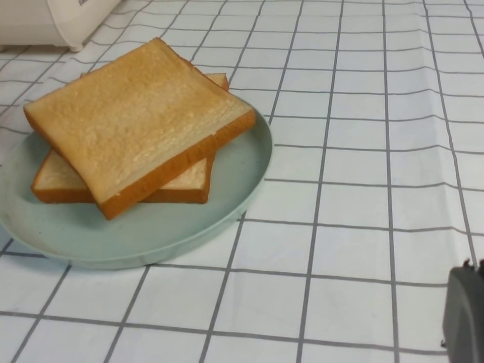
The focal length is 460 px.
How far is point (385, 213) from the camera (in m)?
0.297
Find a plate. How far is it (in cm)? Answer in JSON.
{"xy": [158, 230], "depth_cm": 29.0}
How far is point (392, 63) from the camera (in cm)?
43.6
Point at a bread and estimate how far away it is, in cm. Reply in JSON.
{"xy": [142, 117], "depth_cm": 30.6}
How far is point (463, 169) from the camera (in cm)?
32.5
